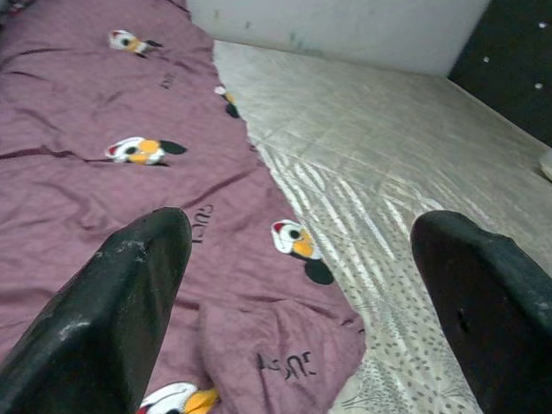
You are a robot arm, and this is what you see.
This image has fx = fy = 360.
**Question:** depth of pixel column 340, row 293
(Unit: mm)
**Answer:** about 520 mm

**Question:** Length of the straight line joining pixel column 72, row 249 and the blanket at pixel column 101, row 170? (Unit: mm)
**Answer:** about 176 mm

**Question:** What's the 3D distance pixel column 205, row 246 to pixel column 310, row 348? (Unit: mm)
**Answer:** about 202 mm

